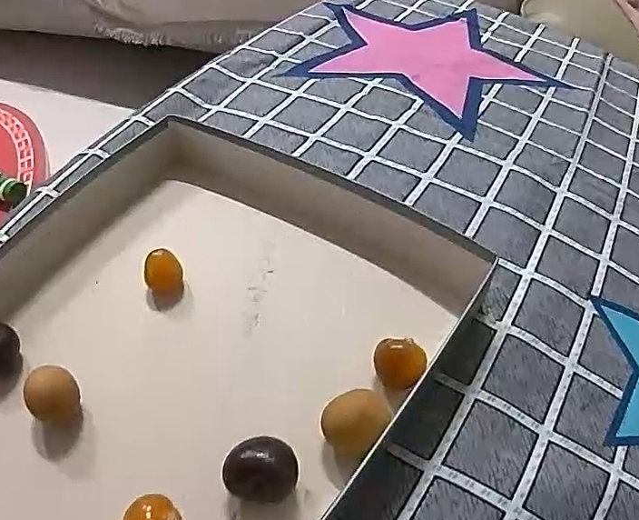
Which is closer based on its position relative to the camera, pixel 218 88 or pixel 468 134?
pixel 468 134

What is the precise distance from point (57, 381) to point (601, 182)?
0.354 m

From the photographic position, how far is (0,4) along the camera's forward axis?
1482 mm

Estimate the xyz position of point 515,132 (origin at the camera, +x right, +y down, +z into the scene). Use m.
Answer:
(0.141, -0.099, 0.385)

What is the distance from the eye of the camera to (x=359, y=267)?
285 mm

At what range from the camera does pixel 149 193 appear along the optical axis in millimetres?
325

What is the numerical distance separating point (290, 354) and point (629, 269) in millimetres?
211

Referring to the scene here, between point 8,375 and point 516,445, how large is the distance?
24.1 centimetres

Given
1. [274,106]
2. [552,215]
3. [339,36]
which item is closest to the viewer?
[552,215]

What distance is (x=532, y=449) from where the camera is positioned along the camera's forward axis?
0.732ft

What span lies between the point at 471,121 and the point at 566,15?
0.515 meters

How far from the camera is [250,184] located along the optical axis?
315mm

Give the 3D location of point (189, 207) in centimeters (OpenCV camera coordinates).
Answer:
(-7.3, -3.2, 31.4)

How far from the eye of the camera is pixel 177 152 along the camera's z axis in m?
0.333

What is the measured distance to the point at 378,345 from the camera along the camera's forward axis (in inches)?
9.36

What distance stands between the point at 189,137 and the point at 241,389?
0.163m

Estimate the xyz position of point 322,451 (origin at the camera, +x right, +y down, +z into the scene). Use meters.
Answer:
(0.002, 0.078, 0.219)

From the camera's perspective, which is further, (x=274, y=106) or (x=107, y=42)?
(x=107, y=42)

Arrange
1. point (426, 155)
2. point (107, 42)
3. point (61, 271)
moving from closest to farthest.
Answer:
point (61, 271) < point (426, 155) < point (107, 42)

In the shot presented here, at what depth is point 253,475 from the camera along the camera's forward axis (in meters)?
0.191

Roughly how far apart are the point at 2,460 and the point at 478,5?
23.36 inches

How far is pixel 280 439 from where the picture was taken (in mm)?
222

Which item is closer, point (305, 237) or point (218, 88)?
point (305, 237)
